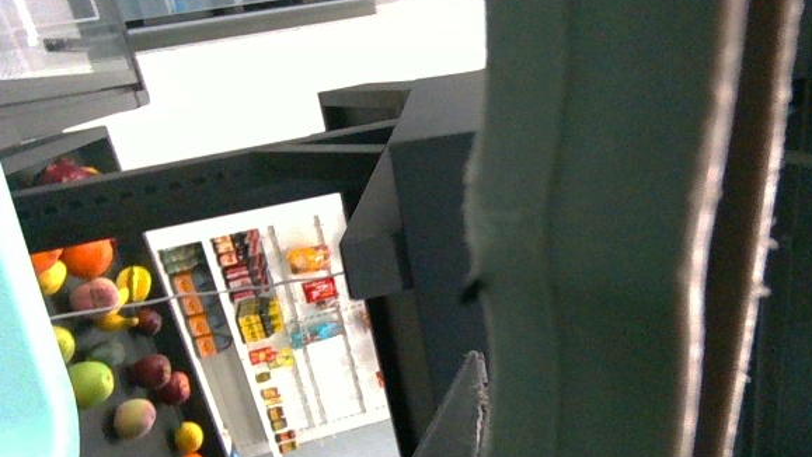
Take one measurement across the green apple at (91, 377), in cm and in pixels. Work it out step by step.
Real size ≈ 8.2 cm
Endpoints: (87, 360), (98, 405)
Size in the image = √((98 - 87)² + (405 - 360)²) = 46 px
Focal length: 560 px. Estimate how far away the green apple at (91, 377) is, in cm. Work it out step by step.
Depth = focal length × real size / size in the image = 560 × 8.2 / 46 = 99.8 cm
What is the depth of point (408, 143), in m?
0.242
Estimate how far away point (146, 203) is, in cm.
60.1
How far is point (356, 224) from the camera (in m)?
0.282
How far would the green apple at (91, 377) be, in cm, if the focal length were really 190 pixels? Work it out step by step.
Depth = focal length × real size / size in the image = 190 × 8.2 / 46 = 33.9 cm
